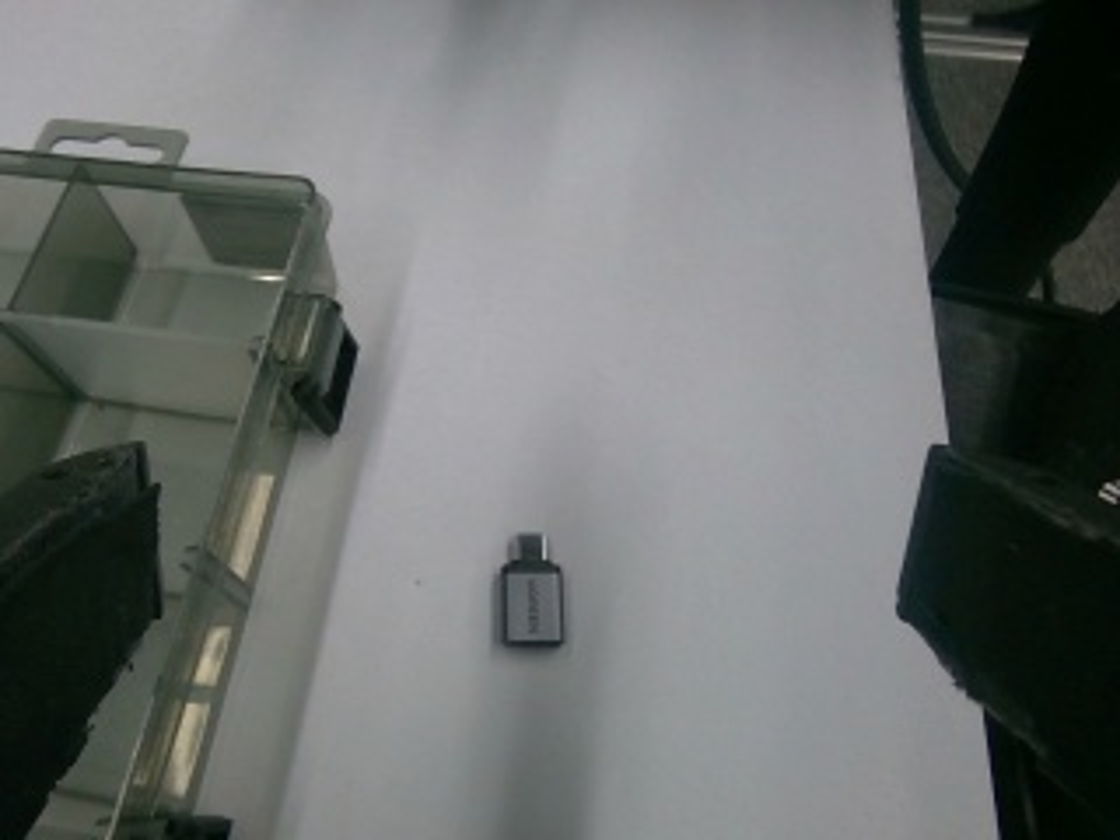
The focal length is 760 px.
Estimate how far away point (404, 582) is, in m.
0.189
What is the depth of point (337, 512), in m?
0.198
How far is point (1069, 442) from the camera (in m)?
0.233
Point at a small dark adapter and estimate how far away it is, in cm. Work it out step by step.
Pixel: (530, 575)
Opposite edges: (532, 533), (532, 645)
Span in pixels = 645 - 533 = 112 px
Real span ~ 2.7 cm
Distance = focal length * real span / span in pixels = 760 * 2.7 / 112 = 18.3 cm
